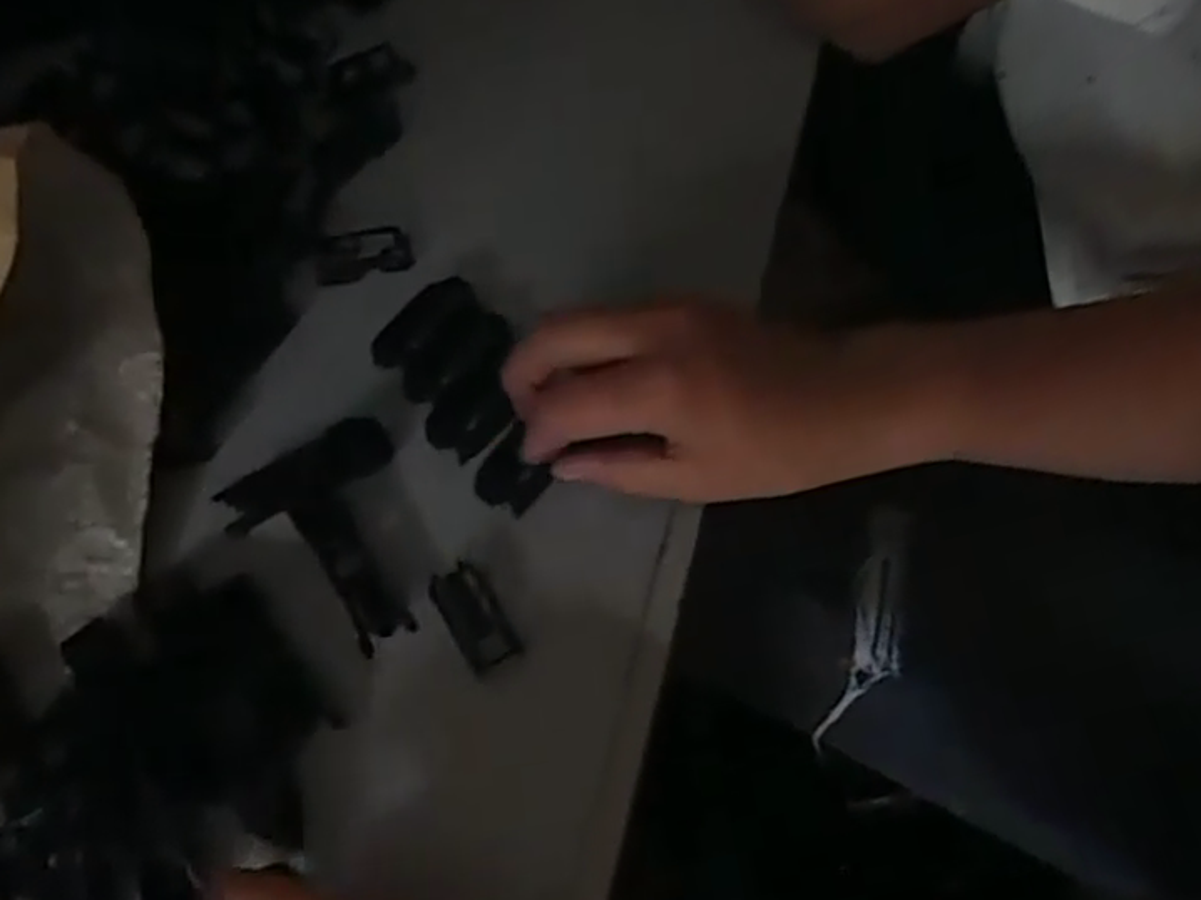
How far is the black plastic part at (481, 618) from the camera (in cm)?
36.3
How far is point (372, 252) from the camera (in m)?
0.446
